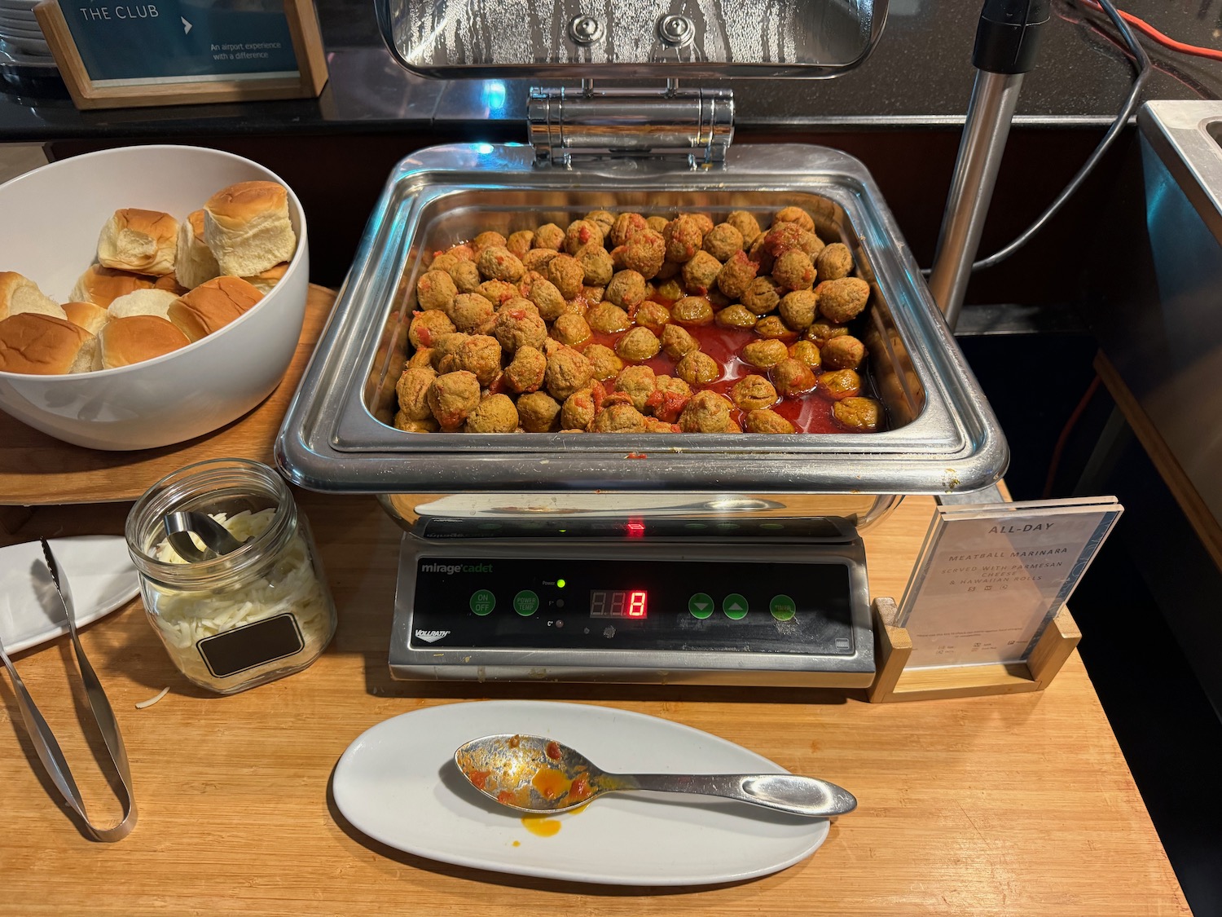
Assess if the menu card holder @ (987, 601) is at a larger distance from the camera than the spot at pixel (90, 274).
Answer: No.
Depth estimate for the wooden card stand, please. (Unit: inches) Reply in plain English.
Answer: 29.1 inches.
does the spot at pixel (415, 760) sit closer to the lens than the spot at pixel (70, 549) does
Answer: Yes.
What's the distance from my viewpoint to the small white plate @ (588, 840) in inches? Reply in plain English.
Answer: The depth is 26.4 inches.
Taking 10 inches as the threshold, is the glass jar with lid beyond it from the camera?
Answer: Yes.
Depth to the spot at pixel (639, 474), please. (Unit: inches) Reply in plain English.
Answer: It's 25.2 inches away.
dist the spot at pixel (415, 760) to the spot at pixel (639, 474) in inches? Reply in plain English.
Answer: About 9.9 inches, straight-line.
